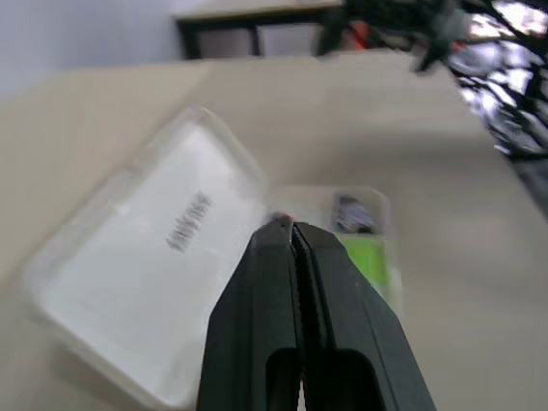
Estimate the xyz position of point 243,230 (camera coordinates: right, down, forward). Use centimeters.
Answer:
(-2.0, 1.6, 25.2)

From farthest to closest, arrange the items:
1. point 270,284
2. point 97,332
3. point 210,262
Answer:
1. point 210,262
2. point 97,332
3. point 270,284

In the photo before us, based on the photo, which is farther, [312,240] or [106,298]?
[106,298]

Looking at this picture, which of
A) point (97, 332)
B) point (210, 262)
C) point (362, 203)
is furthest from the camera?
point (362, 203)

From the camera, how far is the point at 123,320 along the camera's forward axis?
16.1cm

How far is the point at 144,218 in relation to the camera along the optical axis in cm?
19.2

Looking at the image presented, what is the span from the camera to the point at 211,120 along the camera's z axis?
27.3cm

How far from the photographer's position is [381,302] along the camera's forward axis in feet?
0.22

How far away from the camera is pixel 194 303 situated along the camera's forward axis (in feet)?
0.63

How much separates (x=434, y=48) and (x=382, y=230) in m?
0.15

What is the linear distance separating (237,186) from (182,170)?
0.05m

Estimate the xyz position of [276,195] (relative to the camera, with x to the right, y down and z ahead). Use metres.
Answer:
(0.002, -0.008, 0.315)

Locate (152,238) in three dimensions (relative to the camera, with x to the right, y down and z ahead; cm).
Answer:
(-6.1, 1.7, 19.1)

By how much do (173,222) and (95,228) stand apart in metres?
0.04

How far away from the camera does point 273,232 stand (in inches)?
3.39

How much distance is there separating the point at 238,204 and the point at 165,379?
12.6 centimetres

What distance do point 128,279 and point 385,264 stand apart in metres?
0.15

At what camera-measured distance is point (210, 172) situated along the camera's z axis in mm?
249

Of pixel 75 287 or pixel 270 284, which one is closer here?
pixel 270 284

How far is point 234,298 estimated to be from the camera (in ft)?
0.22

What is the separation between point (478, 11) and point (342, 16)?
12.1cm

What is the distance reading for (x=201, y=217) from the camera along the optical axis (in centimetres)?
22.4

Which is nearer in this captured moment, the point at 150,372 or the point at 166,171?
the point at 150,372
